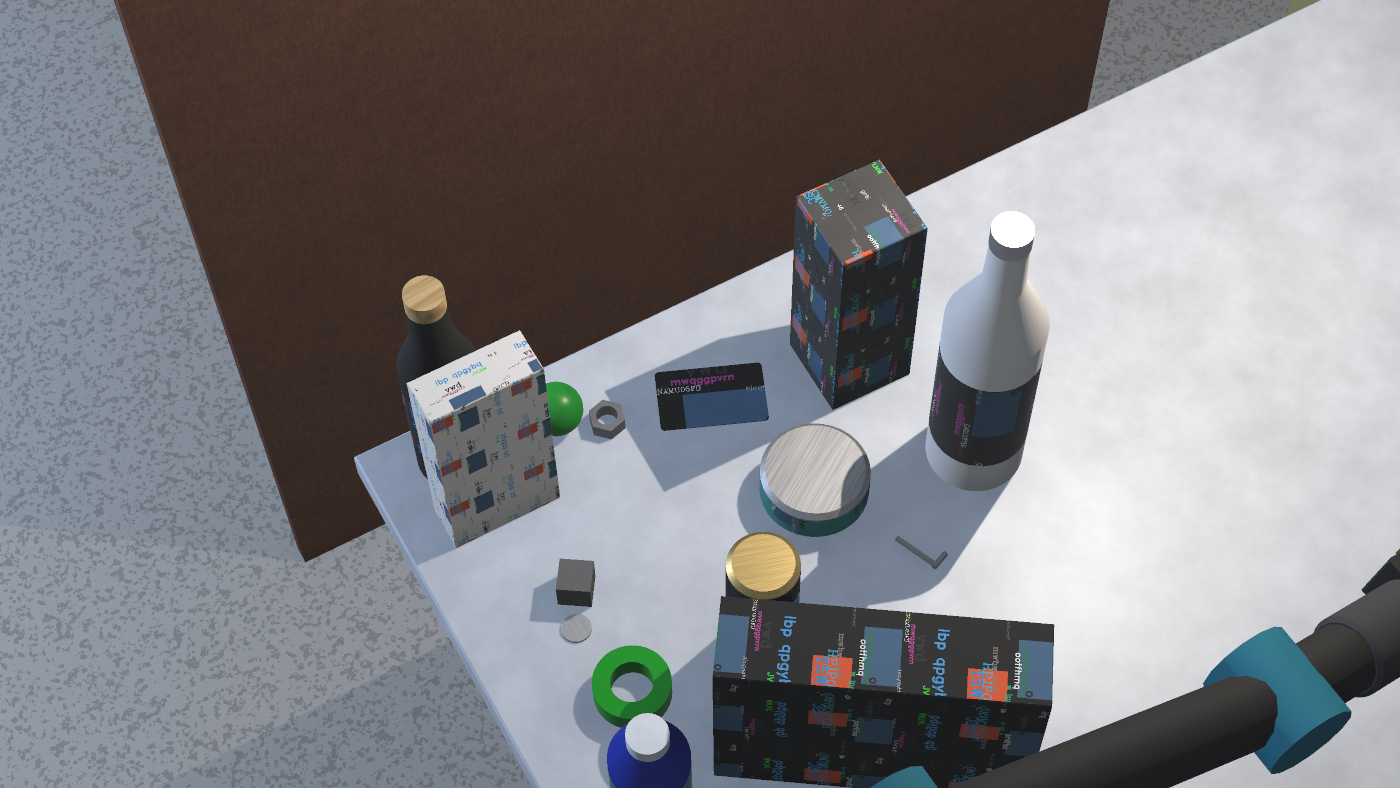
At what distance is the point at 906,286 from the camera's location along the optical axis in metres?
1.80

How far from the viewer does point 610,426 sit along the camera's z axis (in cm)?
188.4

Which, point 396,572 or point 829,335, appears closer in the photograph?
point 829,335

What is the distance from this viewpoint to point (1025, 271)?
1.66 metres

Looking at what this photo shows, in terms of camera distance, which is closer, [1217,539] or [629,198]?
[1217,539]

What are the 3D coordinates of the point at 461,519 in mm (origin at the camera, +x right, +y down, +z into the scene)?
(-180, 95, 1814)

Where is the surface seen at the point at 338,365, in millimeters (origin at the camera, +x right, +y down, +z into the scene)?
(-368, -29, 2451)

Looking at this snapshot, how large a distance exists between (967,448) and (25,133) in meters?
1.66

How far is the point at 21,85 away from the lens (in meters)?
3.08

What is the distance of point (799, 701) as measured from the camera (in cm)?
161.9

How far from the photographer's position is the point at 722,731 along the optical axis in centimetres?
167.7

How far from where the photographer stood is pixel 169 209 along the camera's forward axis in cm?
298.3

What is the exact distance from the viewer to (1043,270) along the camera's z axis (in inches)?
77.62

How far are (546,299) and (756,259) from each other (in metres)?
0.28

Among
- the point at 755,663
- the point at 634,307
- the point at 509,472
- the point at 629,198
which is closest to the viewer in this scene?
the point at 755,663

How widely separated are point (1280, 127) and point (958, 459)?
17.97 inches

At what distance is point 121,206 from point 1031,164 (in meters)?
1.38
